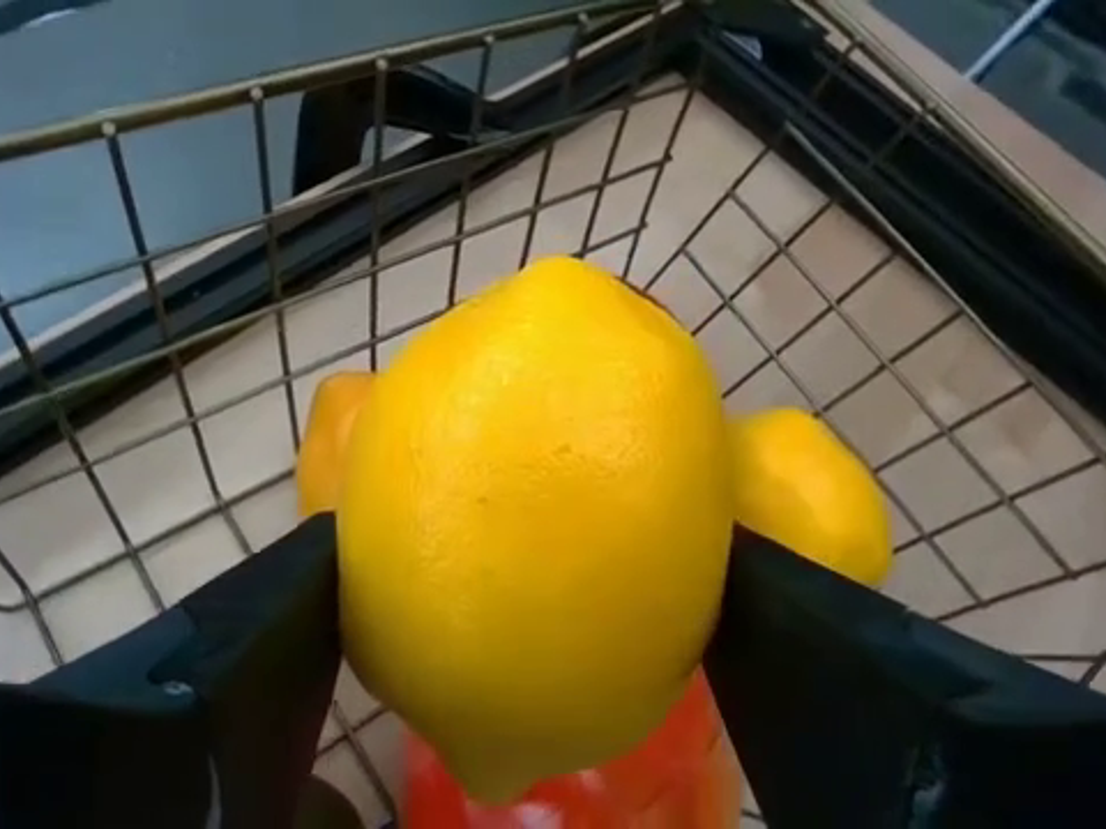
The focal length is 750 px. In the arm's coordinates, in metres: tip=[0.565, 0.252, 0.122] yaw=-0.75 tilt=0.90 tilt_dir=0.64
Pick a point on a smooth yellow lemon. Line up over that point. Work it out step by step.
Smooth yellow lemon: at (533, 546)
Going straight down, the gripper lands at: (520, 552)
Offset right in the image ≈ -0.008 m
Offset up in the image ≈ -0.010 m
Image right, in the arm's axes = (cos(yaw), sin(yaw)) = (cos(-0.75), sin(-0.75)) = (0.732, -0.682)
Image up, in the arm's axes = (-sin(yaw), cos(yaw)) = (0.682, 0.732)
Move = offset right * image right + offset up * image up = -0.008 * (0.732, -0.682) + (-0.010) * (0.682, 0.732) = (-0.013, -0.002) m
Goal = tip + move = (0.565, 0.252) + (-0.013, -0.002) = (0.552, 0.250) m
Distance to move = sqrt((-0.013)^2 + (-0.002)^2) = 0.013 m
Already lined up (within 0.02 m)? 0.013 < 0.02, so yes
